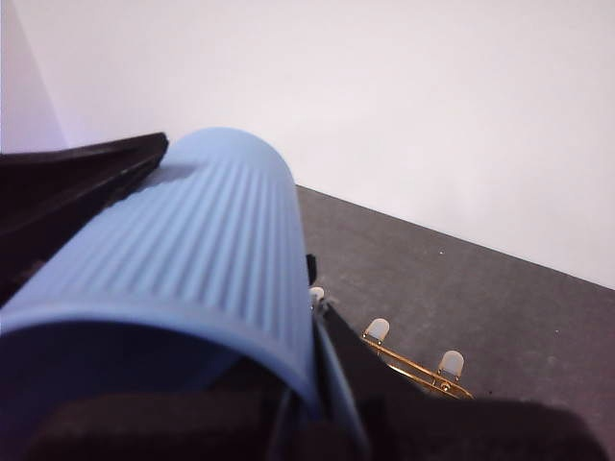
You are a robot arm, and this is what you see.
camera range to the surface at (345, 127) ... 78.5cm.
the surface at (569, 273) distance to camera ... 72.4cm.
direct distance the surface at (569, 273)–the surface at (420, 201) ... 27.1cm.
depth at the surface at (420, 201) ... 79.7cm.
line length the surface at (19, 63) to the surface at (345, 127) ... 81.7cm.
